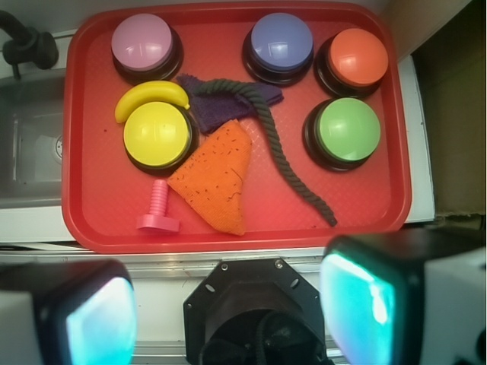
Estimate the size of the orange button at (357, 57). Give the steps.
Physical span ≈ 6.8 cm
Edges: (331, 44), (385, 71)
Span in the image = √((385 − 331)² + (71 − 44)²) = 60 px
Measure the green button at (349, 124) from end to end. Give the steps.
Physical span ≈ 6.9 cm
Edges: (349, 98), (349, 160)
Span in the image = 160 − 98 = 62 px
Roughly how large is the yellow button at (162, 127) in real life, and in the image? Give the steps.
Physical span ≈ 7.1 cm
Edges: (133, 157), (179, 111)
Span in the image = √((179 − 133)² + (157 − 111)²) = 65 px
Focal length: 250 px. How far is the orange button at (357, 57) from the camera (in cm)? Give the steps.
Depth = focal length × physical span / span in the image = 250 × 6.8 / 60 = 28.3 cm
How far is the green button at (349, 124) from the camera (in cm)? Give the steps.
Depth = focal length × physical span / span in the image = 250 × 6.9 / 62 = 27.8 cm
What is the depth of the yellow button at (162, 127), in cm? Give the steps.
Depth = focal length × physical span / span in the image = 250 × 7.1 / 65 = 27.3 cm
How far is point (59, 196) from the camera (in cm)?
30.1
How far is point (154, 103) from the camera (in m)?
0.27
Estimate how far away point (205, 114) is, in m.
0.29
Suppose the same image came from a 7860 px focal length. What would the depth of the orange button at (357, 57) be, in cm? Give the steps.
Depth = focal length × physical span / span in the image = 7860 × 6.8 / 60 = 890.8 cm
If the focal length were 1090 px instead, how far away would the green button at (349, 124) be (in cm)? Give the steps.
Depth = focal length × physical span / span in the image = 1090 × 6.9 / 62 = 121.3 cm
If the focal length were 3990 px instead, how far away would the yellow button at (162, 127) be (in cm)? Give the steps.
Depth = focal length × physical span / span in the image = 3990 × 7.1 / 65 = 435.8 cm
